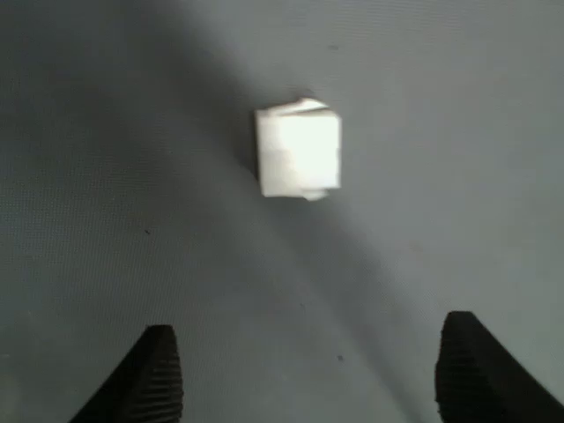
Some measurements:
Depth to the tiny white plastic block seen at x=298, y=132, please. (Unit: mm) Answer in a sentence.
Looking through the camera, the tiny white plastic block seen at x=298, y=132 is about 159 millimeters away.
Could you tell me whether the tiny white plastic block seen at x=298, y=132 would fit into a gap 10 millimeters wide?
No.
